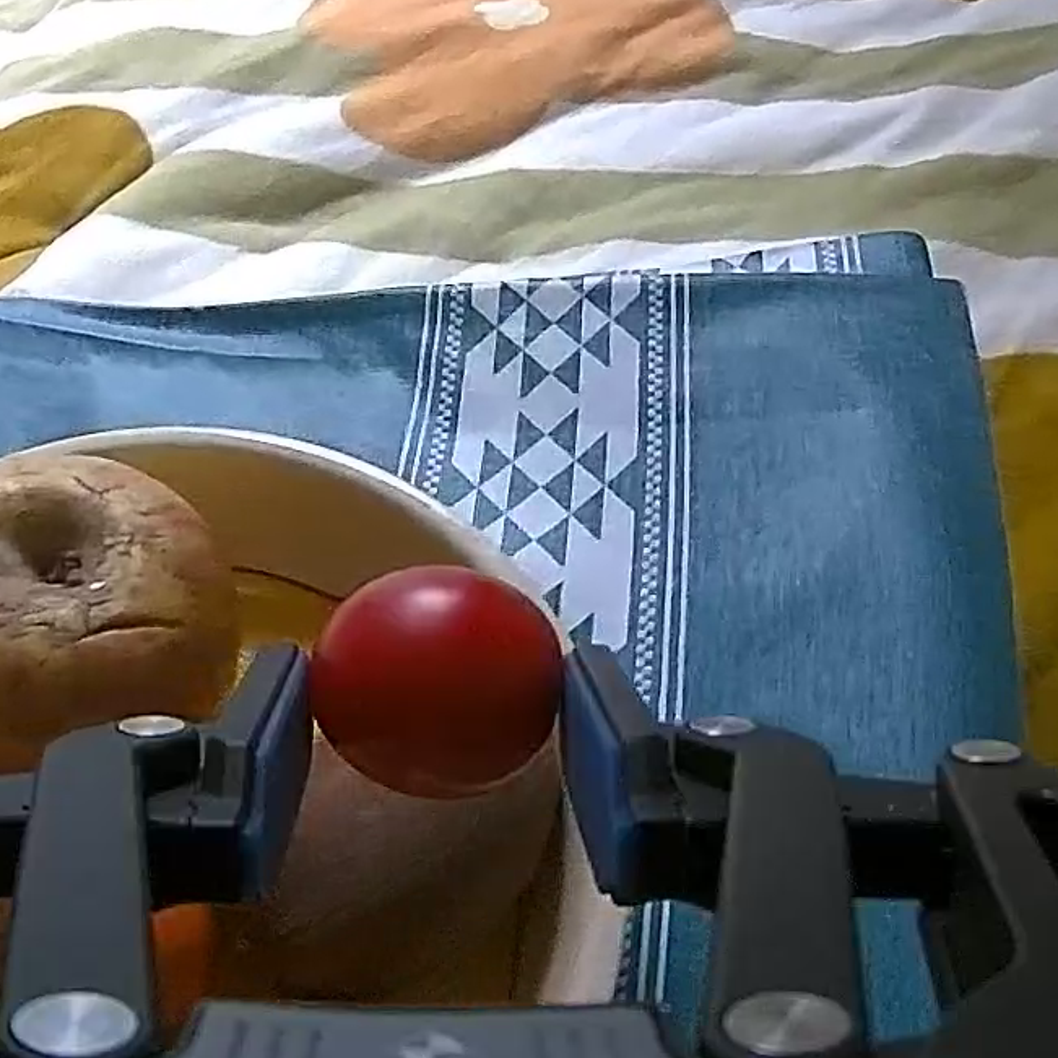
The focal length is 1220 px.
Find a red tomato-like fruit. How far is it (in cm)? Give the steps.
Position in the image: (436, 681)
Edges: (424, 796), (447, 565)
Size in the image = sqrt((447 - 424)^2 + (796 - 565)^2) = 232 px
Actual size: about 2.7 cm
Distance = focal length * actual size / size in the image = 1220 * 2.7 / 232 = 14.2 cm
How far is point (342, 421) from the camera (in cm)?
31.1
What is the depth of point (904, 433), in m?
0.27
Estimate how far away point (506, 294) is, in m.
0.32
